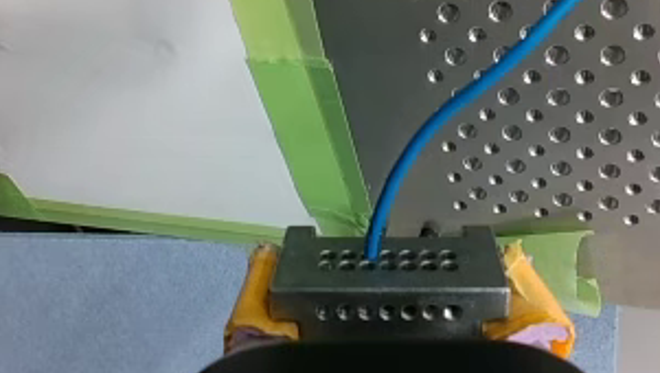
For point <7, 347> versus point <60, 115>, closer to the camera is point <60, 115>.
The actual distance between point <104, 356> and point <626, 25> is close to 47.2 centimeters.
The actual distance between point <60, 115> and point <7, 347> is close to 26.1 centimeters.
Of point <104, 356> and point <643, 163>, the one with the larger depth is point <104, 356>.
